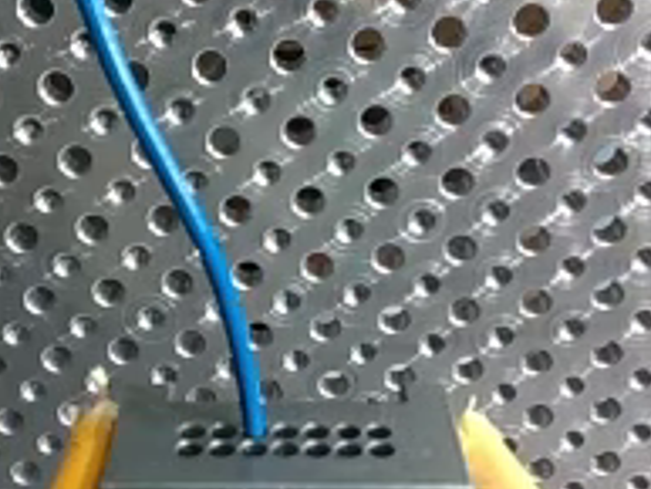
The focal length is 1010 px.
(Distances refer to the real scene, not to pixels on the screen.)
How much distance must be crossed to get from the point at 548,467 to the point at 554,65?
130mm

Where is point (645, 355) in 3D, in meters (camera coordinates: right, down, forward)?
(0.094, 0.033, 0.302)

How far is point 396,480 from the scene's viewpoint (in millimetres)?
109

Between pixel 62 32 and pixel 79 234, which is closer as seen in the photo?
pixel 62 32

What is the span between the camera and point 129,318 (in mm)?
290

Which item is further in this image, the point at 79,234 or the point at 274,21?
the point at 79,234

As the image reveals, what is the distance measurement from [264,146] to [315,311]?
52mm

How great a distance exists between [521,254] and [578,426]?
0.207ft

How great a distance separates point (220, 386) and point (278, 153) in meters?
0.076

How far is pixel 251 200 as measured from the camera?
27.6cm

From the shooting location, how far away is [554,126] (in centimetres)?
27.0

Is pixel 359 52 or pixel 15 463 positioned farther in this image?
pixel 15 463

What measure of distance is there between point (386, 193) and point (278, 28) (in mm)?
55

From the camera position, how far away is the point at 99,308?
11.34 inches

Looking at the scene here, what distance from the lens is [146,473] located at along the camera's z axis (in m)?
0.109

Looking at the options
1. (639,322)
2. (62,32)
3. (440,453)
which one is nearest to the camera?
(440,453)

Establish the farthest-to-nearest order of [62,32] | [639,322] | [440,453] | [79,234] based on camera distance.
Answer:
[639,322]
[79,234]
[62,32]
[440,453]

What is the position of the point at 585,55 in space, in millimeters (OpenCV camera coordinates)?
(65, -47, 264)

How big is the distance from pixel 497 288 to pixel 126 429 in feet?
0.622

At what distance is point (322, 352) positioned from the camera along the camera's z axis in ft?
0.974

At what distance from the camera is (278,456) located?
113mm

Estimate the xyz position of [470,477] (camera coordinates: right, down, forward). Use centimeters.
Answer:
(1.7, 2.7, 11.8)

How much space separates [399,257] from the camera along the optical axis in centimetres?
28.8
